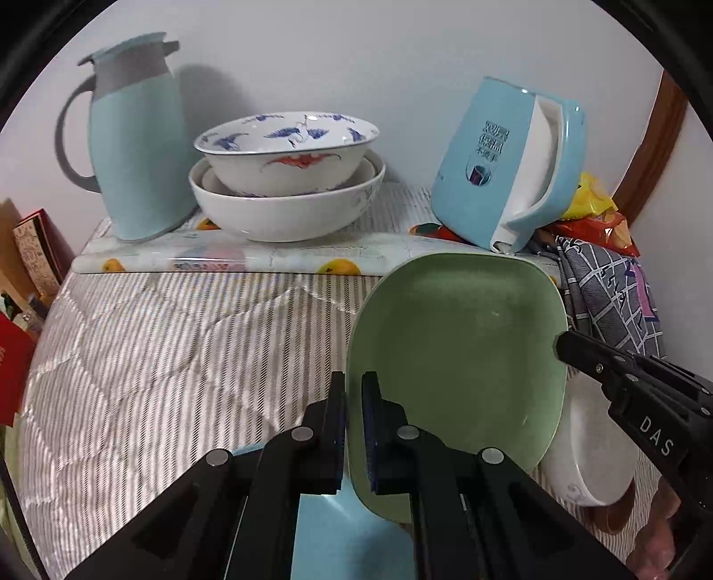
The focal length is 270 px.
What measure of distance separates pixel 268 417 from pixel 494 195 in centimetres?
29.1

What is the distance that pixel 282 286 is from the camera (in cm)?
23.8

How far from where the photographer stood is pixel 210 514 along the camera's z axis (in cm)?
4.5

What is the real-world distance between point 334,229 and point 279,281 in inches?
2.66

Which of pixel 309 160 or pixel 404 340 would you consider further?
pixel 309 160

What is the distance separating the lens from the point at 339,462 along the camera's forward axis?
0.07 m

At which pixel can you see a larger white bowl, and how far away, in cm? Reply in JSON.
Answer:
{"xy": [285, 214], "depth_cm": 19.1}

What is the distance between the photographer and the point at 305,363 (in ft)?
0.66

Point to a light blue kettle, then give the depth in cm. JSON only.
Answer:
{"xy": [503, 164], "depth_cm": 21.6}

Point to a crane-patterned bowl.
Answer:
(285,147)

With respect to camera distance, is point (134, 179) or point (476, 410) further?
point (134, 179)

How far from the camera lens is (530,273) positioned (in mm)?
140

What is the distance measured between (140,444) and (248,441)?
0.09 meters

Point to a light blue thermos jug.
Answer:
[133, 147]

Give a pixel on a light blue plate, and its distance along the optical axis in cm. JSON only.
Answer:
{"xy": [348, 526], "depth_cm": 12.6}

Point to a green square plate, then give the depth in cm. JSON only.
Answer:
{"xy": [459, 348], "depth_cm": 15.0}

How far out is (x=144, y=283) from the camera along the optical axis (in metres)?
0.22

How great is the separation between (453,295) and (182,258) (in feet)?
0.76

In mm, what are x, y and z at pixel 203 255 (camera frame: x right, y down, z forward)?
(-137, -50, 223)

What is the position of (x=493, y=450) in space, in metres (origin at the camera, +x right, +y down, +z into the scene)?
(0.042, 0.042, 0.066)

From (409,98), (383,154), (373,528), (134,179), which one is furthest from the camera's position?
(383,154)

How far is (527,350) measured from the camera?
0.480 ft

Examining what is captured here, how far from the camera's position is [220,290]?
8.94 inches
